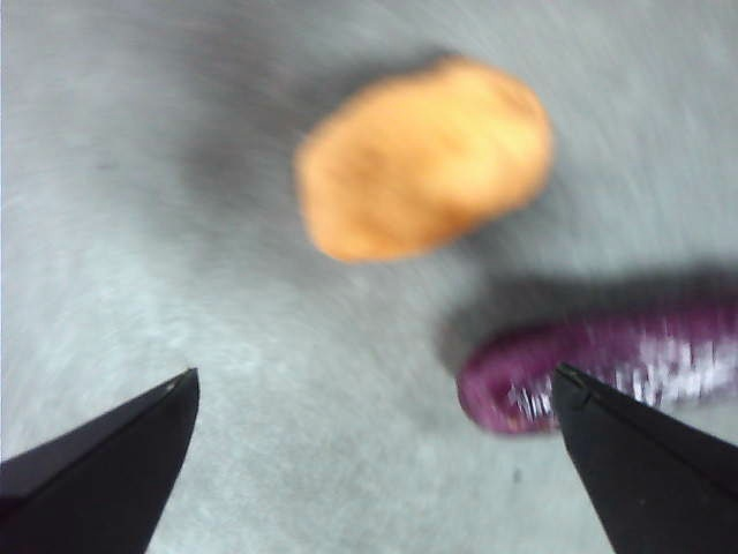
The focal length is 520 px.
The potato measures 0.059 m across.
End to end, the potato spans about 0.093 m.
